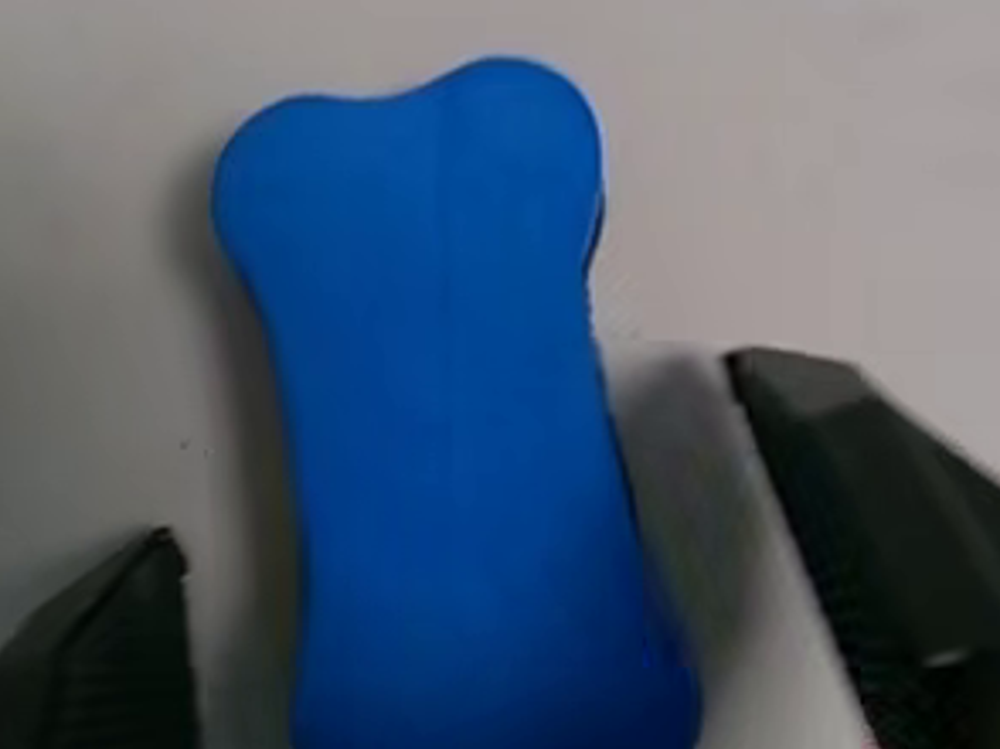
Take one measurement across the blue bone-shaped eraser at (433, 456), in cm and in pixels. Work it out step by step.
Actual size ~ 3.1 cm
Opposite edges: (293, 481), (615, 424)
Size in the image = sqrt((615 - 293)**2 + (481 - 424)**2) = 327 px
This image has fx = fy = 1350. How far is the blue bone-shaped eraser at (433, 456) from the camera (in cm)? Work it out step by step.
Distance from the camera = focal length * actual size / size in the image = 1350 * 3.1 / 327 = 12.8 cm
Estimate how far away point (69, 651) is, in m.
0.110
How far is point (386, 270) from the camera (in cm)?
13.5
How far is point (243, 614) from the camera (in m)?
0.157
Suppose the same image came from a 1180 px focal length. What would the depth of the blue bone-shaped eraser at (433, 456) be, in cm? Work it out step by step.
Distance from the camera = focal length * actual size / size in the image = 1180 * 3.1 / 327 = 11.2 cm
